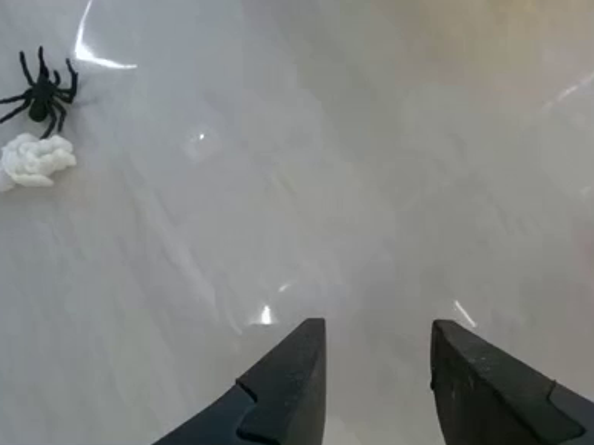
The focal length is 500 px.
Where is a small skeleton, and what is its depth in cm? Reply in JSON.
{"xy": [37, 158], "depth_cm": 17.7}
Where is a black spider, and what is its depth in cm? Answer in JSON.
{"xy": [45, 90], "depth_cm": 18.6}
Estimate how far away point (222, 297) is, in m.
0.178
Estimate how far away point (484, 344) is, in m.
0.093
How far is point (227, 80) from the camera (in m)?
0.185
